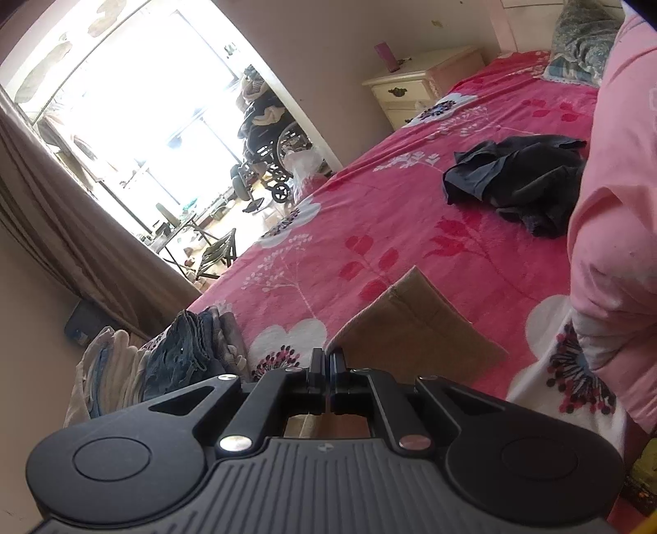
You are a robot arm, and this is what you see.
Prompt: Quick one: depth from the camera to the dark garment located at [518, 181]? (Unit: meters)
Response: 0.376 m

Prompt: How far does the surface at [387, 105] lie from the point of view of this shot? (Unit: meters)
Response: 1.422 m

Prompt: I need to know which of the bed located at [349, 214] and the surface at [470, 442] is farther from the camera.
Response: the bed located at [349, 214]

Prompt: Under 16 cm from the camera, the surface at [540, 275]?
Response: no

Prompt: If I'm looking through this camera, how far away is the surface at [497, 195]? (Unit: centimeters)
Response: 40.3 cm

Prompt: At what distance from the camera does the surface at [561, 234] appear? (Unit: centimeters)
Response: 33.8 cm

